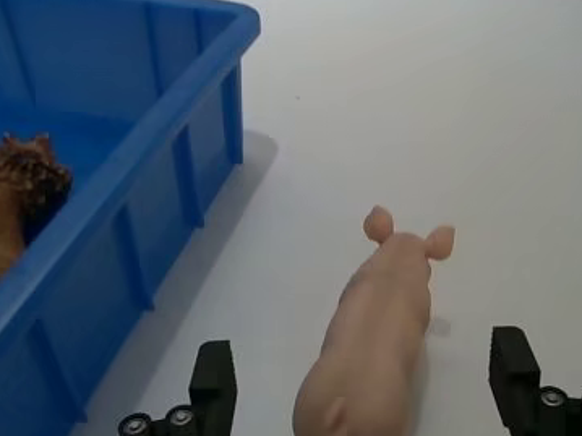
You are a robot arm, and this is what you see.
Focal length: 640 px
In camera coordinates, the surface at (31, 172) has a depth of 25.6 centimeters.
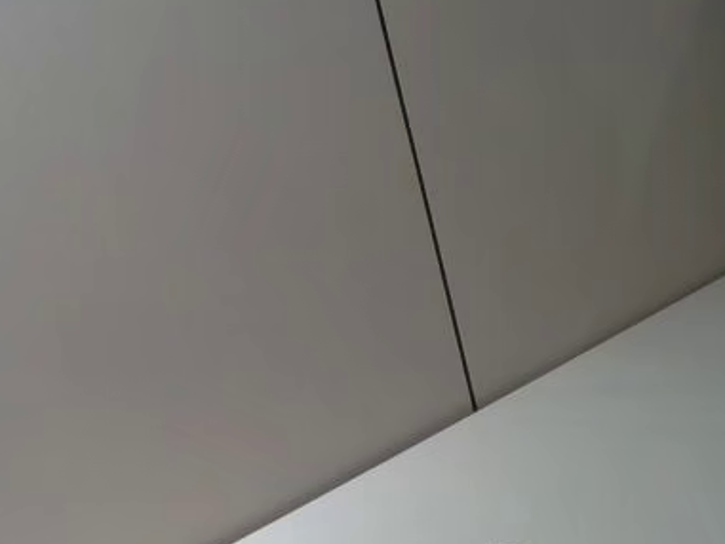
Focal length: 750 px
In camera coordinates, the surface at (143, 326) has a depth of 50.2 centimeters.
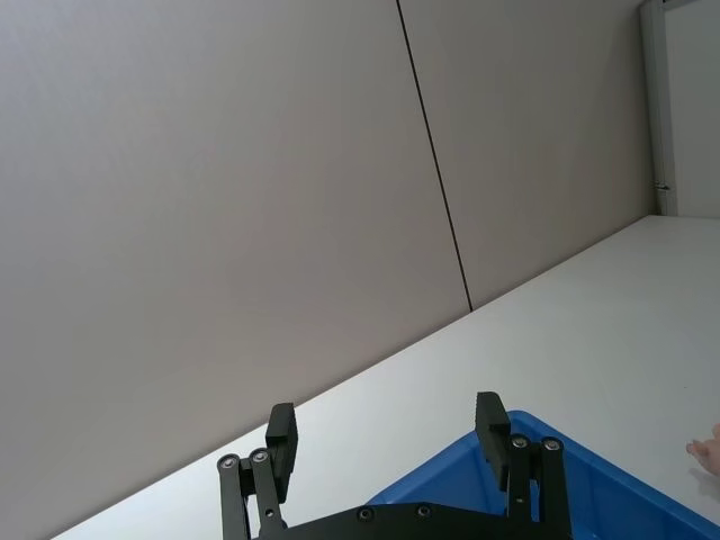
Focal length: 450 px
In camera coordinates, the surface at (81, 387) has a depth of 43.9 centimeters.
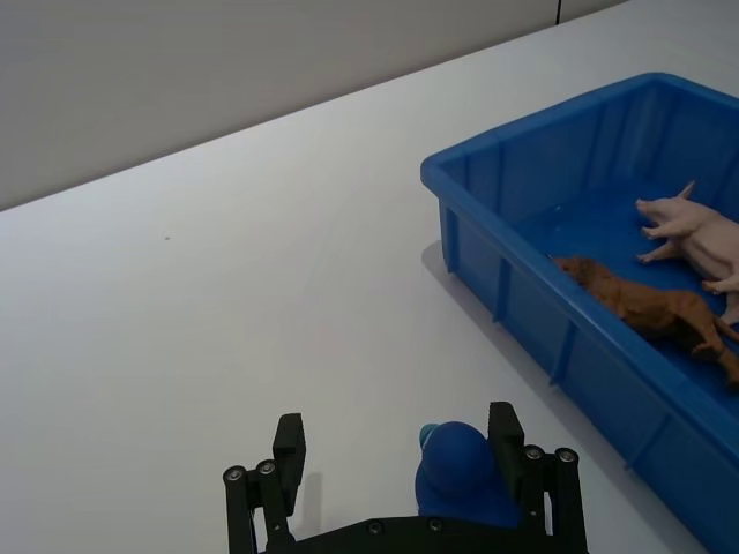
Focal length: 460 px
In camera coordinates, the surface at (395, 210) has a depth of 33.5 centimeters.
